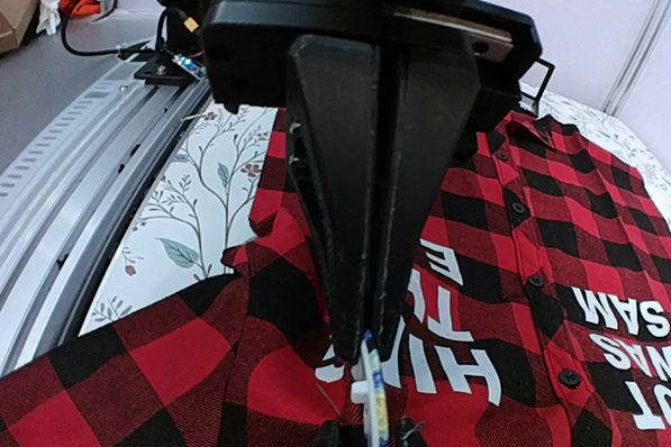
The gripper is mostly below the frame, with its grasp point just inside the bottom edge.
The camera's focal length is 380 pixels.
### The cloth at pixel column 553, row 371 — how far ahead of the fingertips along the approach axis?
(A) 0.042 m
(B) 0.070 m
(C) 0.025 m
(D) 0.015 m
B

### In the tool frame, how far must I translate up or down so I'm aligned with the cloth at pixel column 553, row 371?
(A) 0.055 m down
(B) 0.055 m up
A

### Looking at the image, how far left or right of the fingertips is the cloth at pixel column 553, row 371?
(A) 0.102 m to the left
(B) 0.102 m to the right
B

